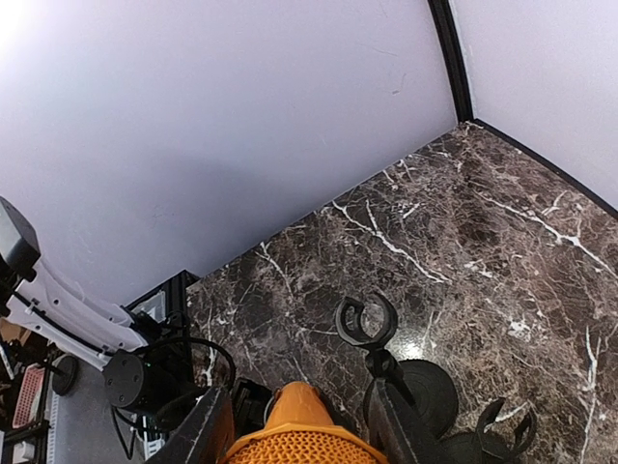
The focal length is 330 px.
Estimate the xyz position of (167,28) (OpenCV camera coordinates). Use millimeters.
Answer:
(-208, -319, 422)

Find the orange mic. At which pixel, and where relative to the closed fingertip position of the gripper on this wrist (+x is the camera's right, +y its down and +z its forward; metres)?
(301, 443), offset (0.000, -0.002, -0.026)

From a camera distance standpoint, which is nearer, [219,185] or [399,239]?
[399,239]

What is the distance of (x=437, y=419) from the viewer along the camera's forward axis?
0.302 meters

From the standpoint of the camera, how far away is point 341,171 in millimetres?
676

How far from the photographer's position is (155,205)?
1.968 feet

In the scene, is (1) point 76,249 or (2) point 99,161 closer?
(2) point 99,161

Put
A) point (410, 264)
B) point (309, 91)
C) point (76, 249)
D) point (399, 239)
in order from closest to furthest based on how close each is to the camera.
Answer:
point (410, 264), point (399, 239), point (309, 91), point (76, 249)

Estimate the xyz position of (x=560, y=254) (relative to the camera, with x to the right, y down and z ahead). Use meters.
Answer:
(0.361, 0.030, 0.360)

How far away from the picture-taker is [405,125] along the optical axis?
2.138 ft

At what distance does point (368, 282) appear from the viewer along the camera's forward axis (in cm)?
48.4

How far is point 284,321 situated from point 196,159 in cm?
32.3

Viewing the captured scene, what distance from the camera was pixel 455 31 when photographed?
51.5cm

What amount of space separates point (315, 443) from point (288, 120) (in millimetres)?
571

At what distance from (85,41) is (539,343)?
0.766 meters

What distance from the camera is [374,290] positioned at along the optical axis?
472 millimetres

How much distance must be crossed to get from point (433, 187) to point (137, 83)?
0.533 meters

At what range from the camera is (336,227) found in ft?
1.932
